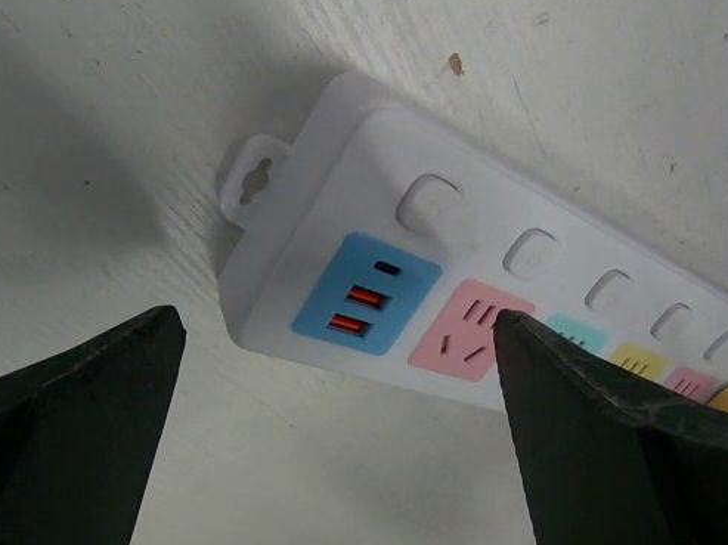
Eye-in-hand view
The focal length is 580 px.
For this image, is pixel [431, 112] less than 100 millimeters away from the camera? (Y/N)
N
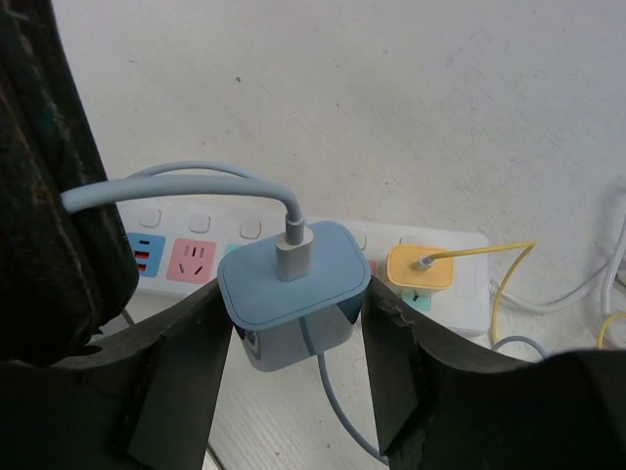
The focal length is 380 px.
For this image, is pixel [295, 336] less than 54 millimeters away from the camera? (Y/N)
N
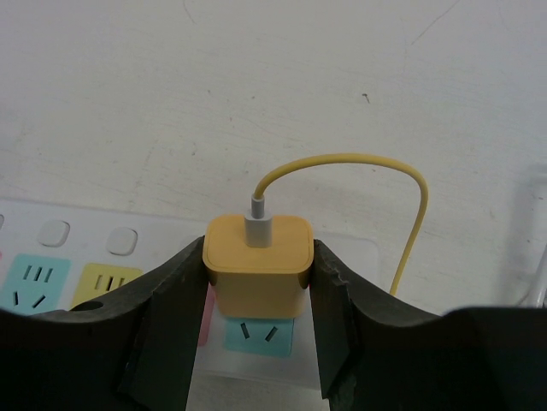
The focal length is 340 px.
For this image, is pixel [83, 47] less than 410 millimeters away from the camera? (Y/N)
Y
